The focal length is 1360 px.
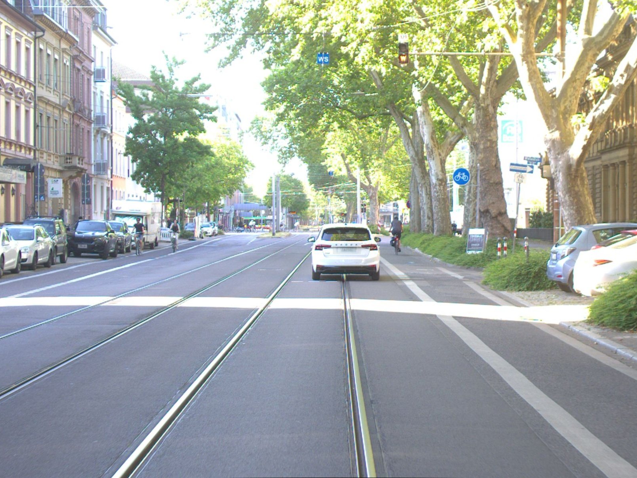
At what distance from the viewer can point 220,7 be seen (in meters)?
49.6

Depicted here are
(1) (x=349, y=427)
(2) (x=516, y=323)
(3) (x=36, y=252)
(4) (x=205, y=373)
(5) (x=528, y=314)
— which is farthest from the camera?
(3) (x=36, y=252)

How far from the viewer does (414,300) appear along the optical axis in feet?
85.3

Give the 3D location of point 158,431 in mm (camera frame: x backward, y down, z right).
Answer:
(-9838, 1379, -1152)

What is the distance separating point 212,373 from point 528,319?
33.2 ft

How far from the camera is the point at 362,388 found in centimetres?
1265

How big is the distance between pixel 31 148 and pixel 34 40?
5927 millimetres

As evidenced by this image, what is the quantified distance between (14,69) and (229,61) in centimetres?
2161

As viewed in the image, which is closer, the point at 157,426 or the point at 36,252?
the point at 157,426

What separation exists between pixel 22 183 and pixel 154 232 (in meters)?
9.08

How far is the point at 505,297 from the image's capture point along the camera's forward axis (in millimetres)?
28143

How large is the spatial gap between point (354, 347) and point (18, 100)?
56.7 meters

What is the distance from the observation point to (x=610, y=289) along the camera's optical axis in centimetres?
2306

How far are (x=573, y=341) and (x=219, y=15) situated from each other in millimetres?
33174

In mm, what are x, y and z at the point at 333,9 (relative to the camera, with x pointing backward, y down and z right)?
(-50299, -8414, 536)

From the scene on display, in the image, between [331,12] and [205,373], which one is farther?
[331,12]

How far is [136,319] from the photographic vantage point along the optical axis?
810 inches

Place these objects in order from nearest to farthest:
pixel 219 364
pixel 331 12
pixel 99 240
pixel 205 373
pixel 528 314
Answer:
pixel 205 373, pixel 219 364, pixel 528 314, pixel 331 12, pixel 99 240

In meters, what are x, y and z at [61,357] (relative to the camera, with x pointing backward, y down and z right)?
(-15.17, 1.30, -2.85)

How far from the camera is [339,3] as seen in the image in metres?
45.1

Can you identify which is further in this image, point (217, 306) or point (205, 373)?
point (217, 306)

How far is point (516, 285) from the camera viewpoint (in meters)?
31.1

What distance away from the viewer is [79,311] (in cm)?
2276
